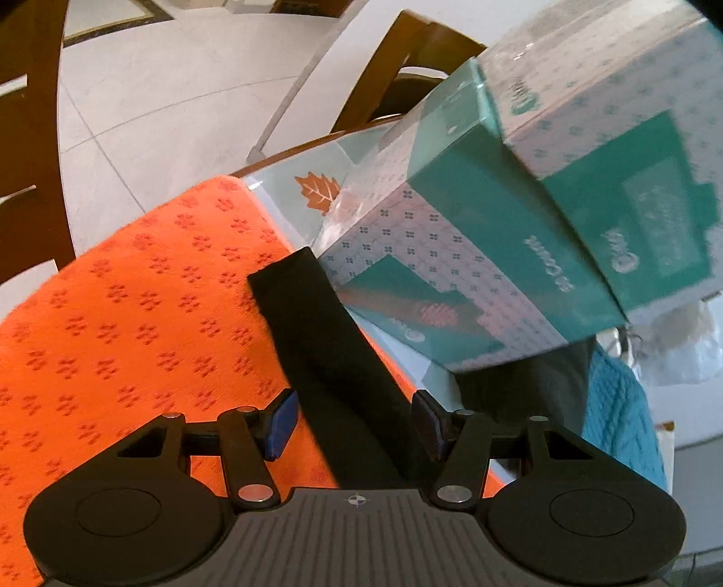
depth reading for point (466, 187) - 13.5 cm
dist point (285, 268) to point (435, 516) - 15.7 cm
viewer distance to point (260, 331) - 19.0 cm
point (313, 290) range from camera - 18.3 cm
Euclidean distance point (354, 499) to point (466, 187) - 12.8 cm
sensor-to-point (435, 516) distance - 5.4 cm
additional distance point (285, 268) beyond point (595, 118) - 10.2 cm
